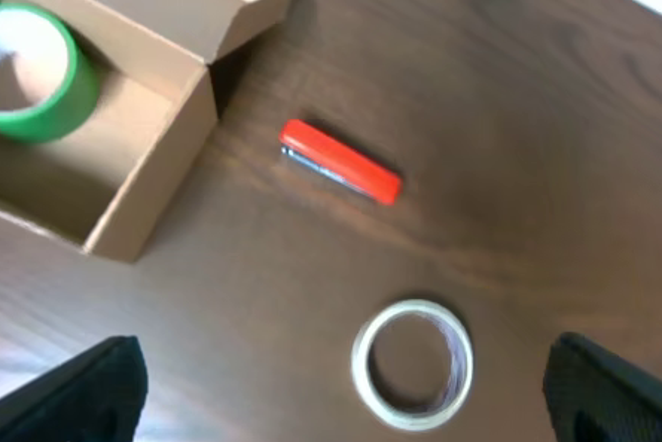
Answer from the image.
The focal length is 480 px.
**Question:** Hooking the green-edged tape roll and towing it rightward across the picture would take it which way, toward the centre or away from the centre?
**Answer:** toward the centre

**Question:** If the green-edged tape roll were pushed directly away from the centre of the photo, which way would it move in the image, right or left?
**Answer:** left

